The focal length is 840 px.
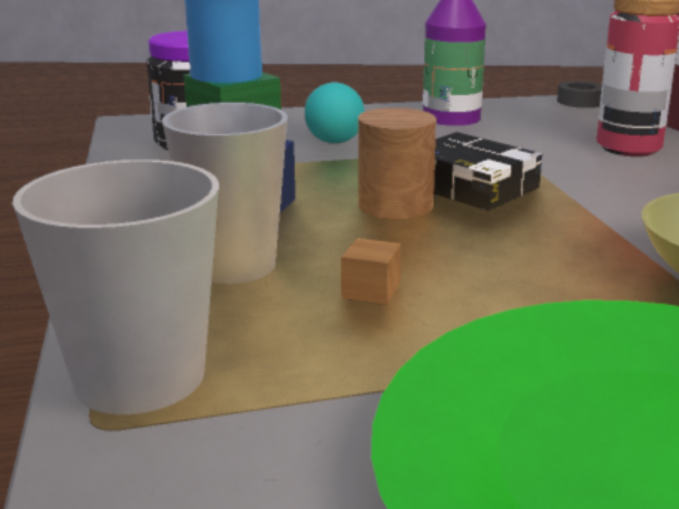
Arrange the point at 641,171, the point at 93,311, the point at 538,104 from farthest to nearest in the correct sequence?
the point at 538,104 > the point at 641,171 > the point at 93,311

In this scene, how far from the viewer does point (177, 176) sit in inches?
16.85

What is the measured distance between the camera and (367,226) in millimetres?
609

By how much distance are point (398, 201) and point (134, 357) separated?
0.276 metres

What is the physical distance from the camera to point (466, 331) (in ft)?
1.441

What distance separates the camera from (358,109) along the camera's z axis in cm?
77.2

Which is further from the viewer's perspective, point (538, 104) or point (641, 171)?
point (538, 104)

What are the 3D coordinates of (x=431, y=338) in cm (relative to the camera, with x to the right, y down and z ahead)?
(5.0, 4.6, 46.4)

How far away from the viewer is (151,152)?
2.543 ft

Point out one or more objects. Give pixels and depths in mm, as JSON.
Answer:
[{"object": "plate", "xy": [676, 454], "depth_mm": 361}, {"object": "cylinder", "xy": [396, 162], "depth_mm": 603}, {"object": "cup", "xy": [125, 276], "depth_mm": 367}, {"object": "bottle", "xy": [454, 57], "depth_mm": 825}]

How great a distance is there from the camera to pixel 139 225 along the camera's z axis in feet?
1.170

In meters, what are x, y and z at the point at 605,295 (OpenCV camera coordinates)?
(0.163, 0.025, 0.506)

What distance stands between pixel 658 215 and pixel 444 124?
1.121 ft

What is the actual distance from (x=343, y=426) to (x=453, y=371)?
60mm

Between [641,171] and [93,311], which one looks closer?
[93,311]

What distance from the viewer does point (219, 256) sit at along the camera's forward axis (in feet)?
1.703

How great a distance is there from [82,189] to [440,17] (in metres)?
0.498

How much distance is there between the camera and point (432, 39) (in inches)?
32.68
